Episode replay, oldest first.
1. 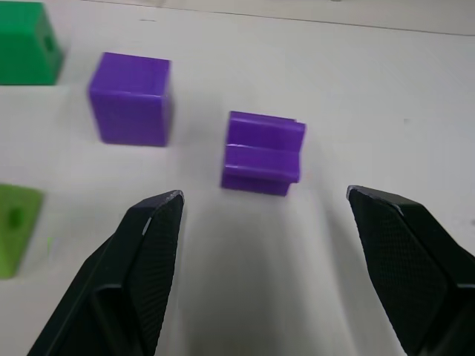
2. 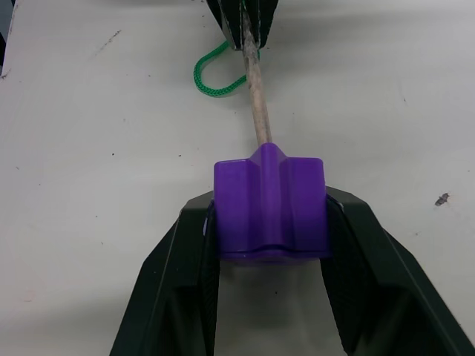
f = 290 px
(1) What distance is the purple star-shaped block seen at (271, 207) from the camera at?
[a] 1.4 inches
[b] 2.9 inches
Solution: b
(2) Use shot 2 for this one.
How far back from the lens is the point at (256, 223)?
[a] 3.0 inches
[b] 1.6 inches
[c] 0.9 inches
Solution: a
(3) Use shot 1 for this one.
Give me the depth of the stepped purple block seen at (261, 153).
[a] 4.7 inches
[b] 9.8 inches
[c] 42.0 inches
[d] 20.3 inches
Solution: a
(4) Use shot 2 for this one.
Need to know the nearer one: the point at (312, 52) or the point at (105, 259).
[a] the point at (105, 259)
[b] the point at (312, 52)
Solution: a
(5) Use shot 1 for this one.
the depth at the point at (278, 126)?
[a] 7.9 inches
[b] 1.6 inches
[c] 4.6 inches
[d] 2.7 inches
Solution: c
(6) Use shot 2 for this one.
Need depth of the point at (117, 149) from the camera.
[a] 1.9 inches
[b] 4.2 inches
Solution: b
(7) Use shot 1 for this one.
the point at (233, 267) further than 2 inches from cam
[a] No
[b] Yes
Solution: b
